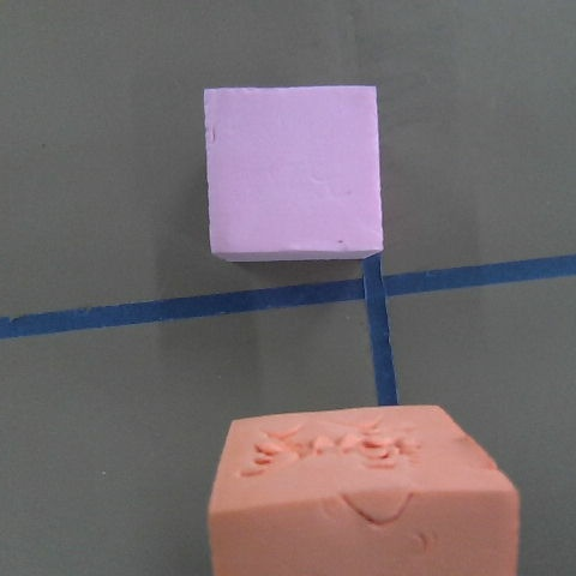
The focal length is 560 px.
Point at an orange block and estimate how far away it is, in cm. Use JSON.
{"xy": [384, 491], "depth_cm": 11.4}
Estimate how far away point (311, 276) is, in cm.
25.9
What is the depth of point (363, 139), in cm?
20.2
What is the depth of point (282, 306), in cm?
25.8
